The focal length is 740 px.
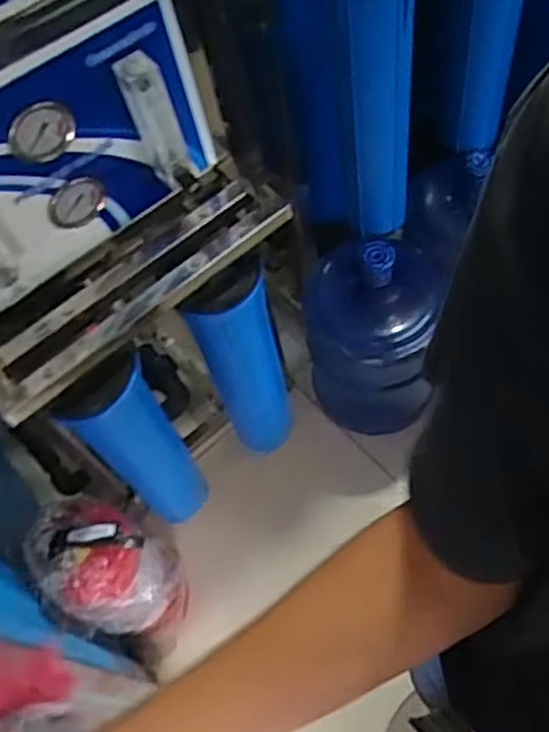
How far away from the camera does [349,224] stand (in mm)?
1473

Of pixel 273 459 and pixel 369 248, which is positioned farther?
pixel 273 459

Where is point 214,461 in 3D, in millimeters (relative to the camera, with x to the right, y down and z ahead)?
(-109, 174, 1437)

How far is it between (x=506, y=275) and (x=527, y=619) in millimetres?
203

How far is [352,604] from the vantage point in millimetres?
397

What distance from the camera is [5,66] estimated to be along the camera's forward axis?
653 millimetres

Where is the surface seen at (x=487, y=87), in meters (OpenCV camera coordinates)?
(0.335, -0.438, 1.096)

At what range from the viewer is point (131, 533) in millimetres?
1058

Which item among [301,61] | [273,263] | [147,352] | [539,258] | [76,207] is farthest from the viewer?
[273,263]

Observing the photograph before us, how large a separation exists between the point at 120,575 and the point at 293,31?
776 millimetres

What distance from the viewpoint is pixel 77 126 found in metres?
0.747

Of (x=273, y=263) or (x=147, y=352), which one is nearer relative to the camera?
(x=147, y=352)

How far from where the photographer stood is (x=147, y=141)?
79.0cm

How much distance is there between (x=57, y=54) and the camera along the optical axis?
680 mm

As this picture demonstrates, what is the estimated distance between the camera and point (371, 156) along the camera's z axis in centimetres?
104.9

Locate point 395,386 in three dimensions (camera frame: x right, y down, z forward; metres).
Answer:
(0.213, 0.035, 1.297)

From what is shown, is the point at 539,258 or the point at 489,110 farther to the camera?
the point at 489,110

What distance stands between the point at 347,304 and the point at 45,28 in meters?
0.734

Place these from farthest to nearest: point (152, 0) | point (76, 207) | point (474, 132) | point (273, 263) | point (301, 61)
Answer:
point (273, 263)
point (474, 132)
point (301, 61)
point (76, 207)
point (152, 0)

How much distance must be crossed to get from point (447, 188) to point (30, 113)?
80.4 centimetres

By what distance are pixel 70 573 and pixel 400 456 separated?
0.669 metres

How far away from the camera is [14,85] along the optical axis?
676mm

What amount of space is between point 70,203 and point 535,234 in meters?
0.665
